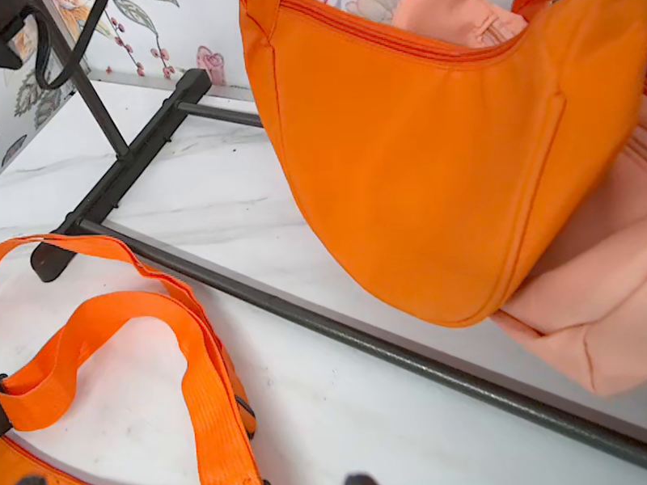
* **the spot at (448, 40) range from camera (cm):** 38
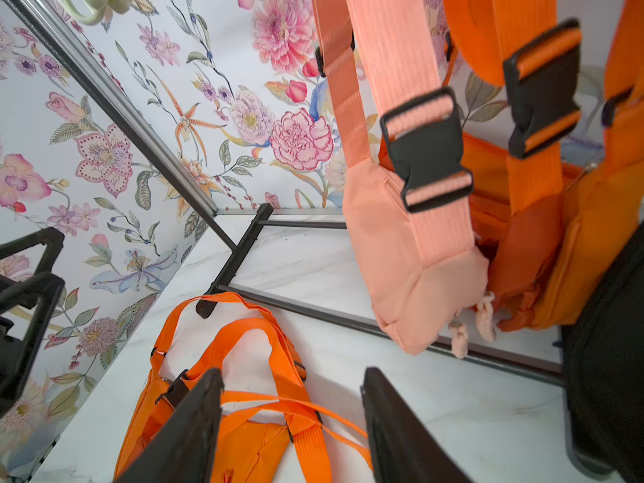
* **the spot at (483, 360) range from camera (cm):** 34
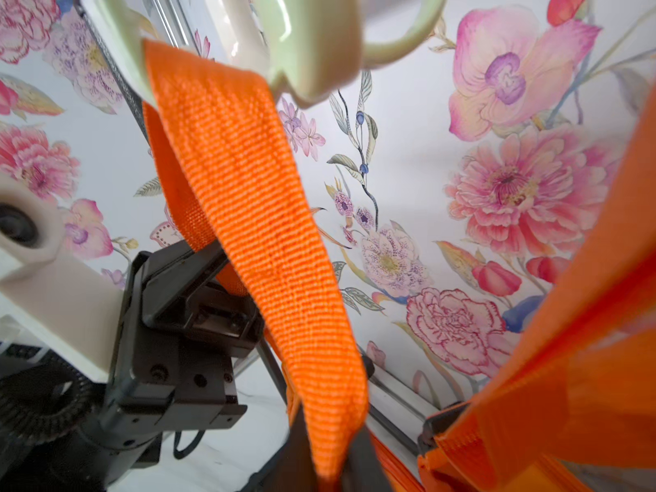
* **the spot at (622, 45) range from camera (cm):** 15
